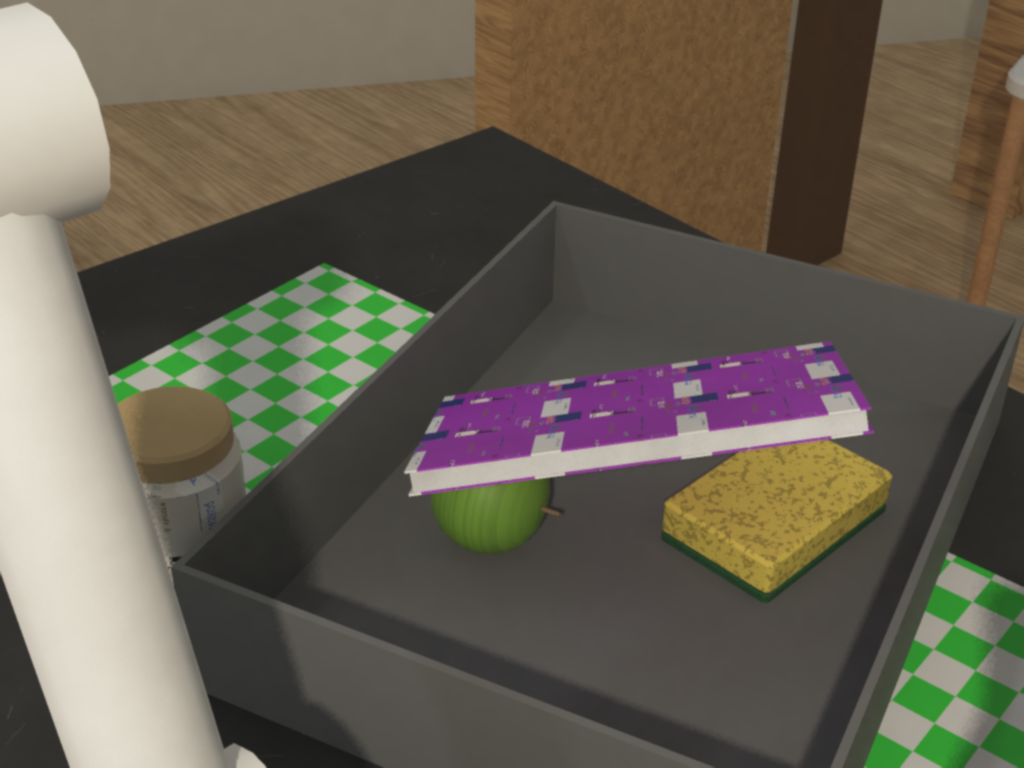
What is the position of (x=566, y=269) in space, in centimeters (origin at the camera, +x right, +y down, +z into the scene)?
(3.6, -7.6, 97.2)

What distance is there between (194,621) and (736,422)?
0.261 meters

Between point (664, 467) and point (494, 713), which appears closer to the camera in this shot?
point (494, 713)

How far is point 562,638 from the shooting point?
0.727m

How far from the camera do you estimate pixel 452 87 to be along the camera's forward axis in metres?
3.075

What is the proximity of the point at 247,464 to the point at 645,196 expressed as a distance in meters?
1.276

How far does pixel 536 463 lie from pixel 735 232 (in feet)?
5.295

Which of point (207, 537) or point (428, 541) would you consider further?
point (428, 541)

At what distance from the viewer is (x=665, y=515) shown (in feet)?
2.549

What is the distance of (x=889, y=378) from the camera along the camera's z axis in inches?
35.54

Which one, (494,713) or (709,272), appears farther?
(709,272)

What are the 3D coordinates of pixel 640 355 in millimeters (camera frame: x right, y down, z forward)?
(82, -18, 937)

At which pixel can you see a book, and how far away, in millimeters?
(639,418), 688 millimeters

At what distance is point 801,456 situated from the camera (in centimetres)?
80.7

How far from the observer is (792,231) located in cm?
242.4

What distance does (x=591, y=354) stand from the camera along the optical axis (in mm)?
937

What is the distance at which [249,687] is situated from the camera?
0.678 meters

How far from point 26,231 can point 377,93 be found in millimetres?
2701
